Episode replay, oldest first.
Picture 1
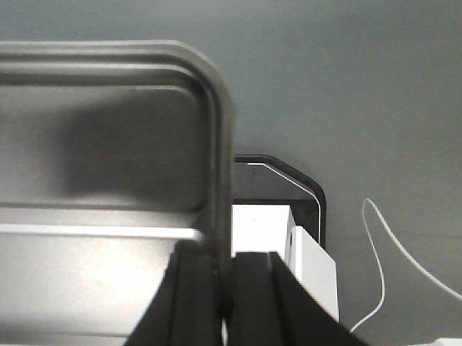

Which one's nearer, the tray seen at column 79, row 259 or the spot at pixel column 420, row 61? tray seen at column 79, row 259
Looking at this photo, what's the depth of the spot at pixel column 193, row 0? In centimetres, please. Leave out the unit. 93.3
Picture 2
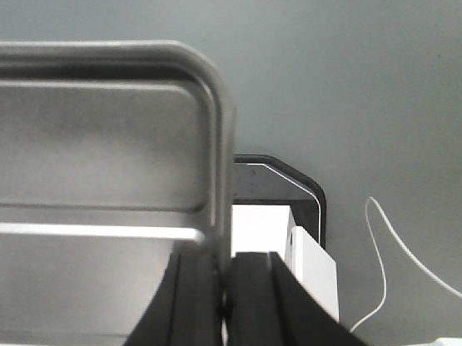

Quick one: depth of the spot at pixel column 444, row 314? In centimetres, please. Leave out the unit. 122.0
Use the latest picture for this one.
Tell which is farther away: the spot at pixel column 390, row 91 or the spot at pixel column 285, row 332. spot at pixel column 390, row 91
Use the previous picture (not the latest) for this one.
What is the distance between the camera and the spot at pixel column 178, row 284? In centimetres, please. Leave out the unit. 10.3
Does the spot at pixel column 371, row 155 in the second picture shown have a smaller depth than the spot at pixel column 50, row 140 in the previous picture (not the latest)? no
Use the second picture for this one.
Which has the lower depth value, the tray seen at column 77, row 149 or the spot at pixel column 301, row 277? tray seen at column 77, row 149
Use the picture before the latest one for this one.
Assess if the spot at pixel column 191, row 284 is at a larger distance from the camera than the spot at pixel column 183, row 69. no
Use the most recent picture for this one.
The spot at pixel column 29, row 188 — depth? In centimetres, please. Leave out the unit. 13.8
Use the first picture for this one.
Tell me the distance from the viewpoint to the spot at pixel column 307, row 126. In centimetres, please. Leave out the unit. 92.3
